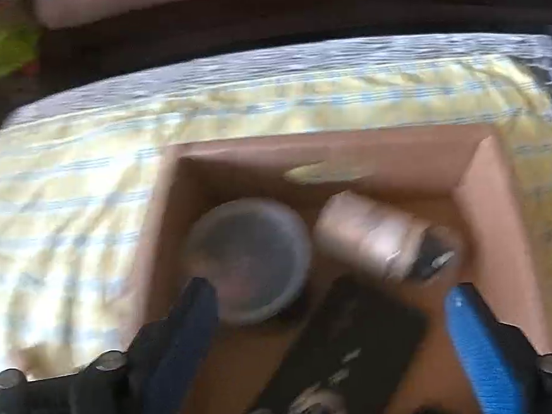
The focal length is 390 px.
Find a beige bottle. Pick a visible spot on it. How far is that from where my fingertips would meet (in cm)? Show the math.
Where the fingertips would meet: at (334, 288), depth ≈ 12.9 cm
Beige bottle: at (373, 235), depth ≈ 25.9 cm
Forward = object depth − fingertip depth = 25.9 − 12.9 = 13.0 cm
Right of the fingertips ≈ 2.7 cm
Down from the fingertips ≈ 0.0 cm
Straight-line distance = √(forward² + right² + down²) = √(13.0² + 2.7² + 0.0²) = 13.3 cm
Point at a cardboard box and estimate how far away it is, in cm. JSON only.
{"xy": [329, 153], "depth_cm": 26.2}
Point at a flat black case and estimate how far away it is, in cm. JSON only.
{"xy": [342, 393], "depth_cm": 23.0}
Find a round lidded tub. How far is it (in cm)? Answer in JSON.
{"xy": [250, 254], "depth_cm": 24.2}
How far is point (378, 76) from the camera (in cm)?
41.0
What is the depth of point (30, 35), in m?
0.895
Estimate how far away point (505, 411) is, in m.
0.070
